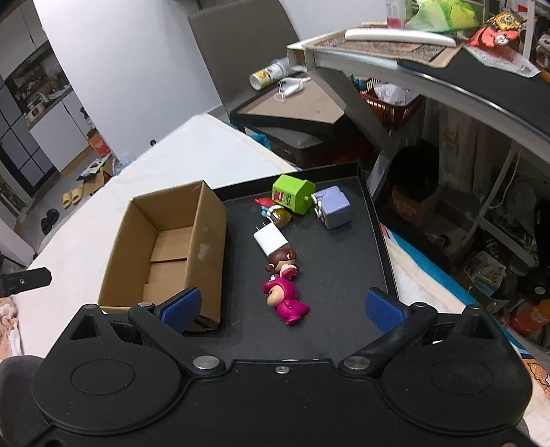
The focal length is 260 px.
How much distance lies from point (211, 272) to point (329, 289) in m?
0.153

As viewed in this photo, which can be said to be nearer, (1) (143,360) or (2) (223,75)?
(1) (143,360)

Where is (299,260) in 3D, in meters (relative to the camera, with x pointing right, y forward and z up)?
(0.023, 0.353, -0.046)

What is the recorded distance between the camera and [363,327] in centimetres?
28.0

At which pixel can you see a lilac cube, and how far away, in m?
(332, 206), 0.339 m

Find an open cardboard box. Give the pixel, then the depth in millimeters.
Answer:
(165,248), 409 millimeters

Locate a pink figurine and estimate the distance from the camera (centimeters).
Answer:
(287, 304), 29.1 centimeters

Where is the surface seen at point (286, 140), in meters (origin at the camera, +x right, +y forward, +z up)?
(0.008, 0.565, 0.198)

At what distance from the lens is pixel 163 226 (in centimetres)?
42.4

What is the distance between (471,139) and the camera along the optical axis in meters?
0.413

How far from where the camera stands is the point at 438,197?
68.8 centimetres

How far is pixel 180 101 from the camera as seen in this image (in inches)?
57.00

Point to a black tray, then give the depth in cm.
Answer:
[337, 268], 33.3 cm

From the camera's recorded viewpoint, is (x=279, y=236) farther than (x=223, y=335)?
Yes

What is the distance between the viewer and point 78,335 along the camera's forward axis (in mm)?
61

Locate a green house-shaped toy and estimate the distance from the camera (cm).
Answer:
[292,194], 36.2 cm

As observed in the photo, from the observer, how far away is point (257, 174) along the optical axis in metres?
0.478

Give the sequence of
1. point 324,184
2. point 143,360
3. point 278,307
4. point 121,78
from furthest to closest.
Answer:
point 121,78 → point 324,184 → point 278,307 → point 143,360

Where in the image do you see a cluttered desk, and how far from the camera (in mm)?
(447, 79), 180 mm

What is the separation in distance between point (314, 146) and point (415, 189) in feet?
1.084

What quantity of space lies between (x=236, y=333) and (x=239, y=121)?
56.5 centimetres

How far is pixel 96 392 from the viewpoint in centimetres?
3.6

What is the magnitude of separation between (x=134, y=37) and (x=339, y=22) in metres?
1.183
